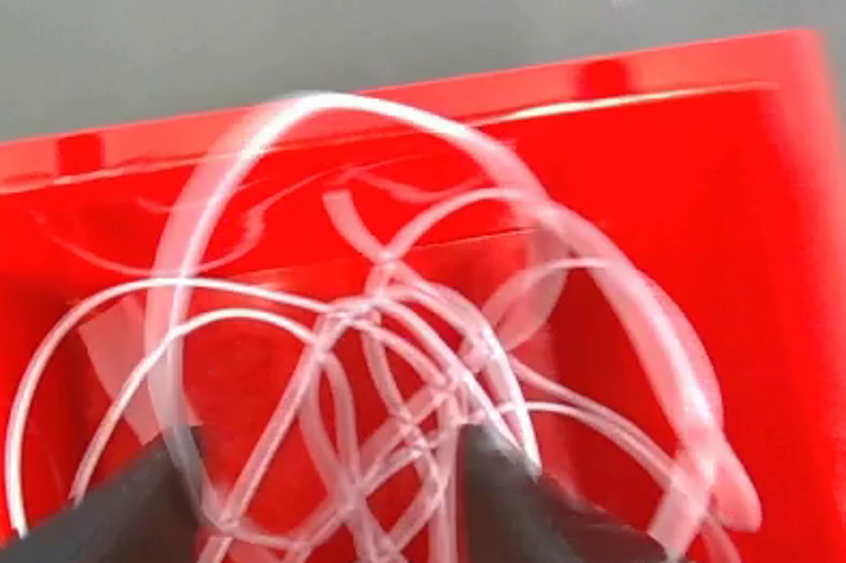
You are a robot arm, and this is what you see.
Along the approach axis only, how far from the fingertips to the red divided bin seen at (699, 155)?
[A] 72 mm [B] 41 mm [C] 23 mm [D] 127 mm
-> [B]
Does the end effector have to travel left to line up with the red divided bin?
[A] No [B] Yes
-> [A]
